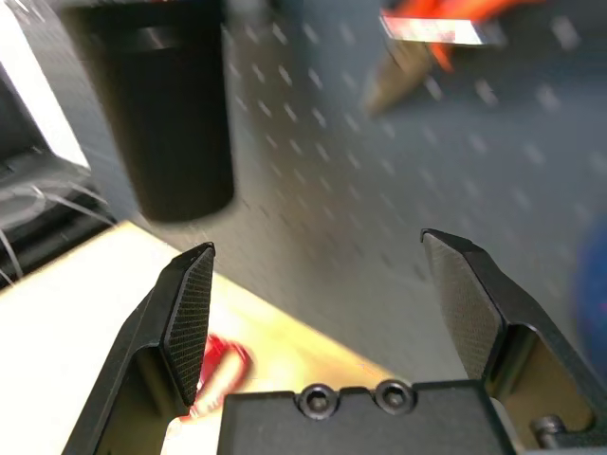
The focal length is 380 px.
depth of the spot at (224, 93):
0.205 metres
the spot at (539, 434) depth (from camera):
0.063 metres
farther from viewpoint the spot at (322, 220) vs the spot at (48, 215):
the spot at (48, 215)
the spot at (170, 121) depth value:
0.187 metres
